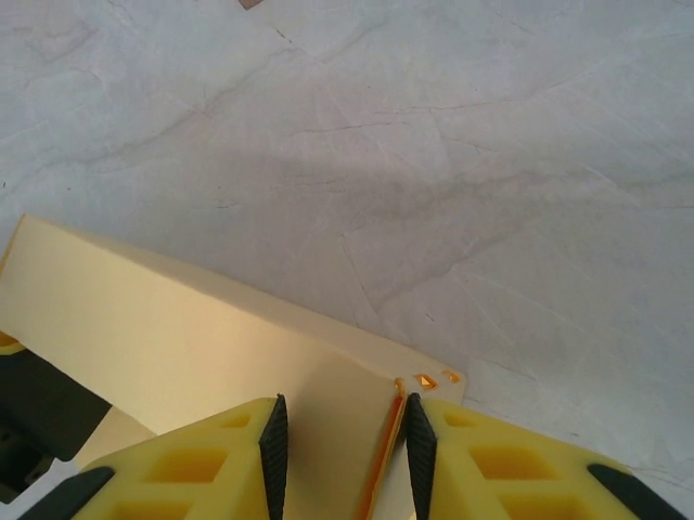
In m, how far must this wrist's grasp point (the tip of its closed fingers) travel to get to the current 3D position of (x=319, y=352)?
0.016

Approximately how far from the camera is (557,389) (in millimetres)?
162

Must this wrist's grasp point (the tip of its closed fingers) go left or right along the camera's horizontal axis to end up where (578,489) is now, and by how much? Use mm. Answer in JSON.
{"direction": "right", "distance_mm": 30}

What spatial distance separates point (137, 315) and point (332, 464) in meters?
0.070

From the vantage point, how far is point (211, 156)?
262 millimetres

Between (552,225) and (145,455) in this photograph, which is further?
(552,225)

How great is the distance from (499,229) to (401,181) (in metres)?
0.052

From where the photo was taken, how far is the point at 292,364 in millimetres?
99

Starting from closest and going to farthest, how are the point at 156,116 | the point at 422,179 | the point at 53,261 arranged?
the point at 53,261, the point at 422,179, the point at 156,116

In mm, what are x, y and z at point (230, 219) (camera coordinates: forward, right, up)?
(245, -64, 24)

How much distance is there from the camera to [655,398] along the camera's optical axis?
0.150 m

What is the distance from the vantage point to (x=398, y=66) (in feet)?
0.736

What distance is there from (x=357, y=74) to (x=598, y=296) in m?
0.163

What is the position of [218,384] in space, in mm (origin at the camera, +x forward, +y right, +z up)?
(106, -31, -31)

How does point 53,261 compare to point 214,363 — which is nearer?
point 214,363

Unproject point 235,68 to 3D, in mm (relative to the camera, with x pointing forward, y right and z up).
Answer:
(272, -68, 124)

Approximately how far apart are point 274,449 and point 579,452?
0.165 ft

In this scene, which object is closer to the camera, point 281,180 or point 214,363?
point 214,363

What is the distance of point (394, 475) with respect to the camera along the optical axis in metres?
0.093

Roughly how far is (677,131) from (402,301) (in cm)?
12.9

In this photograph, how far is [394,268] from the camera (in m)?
0.199

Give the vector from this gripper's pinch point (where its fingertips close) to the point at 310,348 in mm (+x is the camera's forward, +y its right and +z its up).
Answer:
(5, -9, 15)

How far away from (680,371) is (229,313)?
0.156m

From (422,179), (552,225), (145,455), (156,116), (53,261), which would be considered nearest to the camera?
(145,455)

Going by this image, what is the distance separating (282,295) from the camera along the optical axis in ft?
0.719

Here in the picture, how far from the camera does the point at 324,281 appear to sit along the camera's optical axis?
21.2 centimetres

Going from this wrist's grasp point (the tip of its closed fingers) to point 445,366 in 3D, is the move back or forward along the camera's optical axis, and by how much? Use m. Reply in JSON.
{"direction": "forward", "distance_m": 0.086}
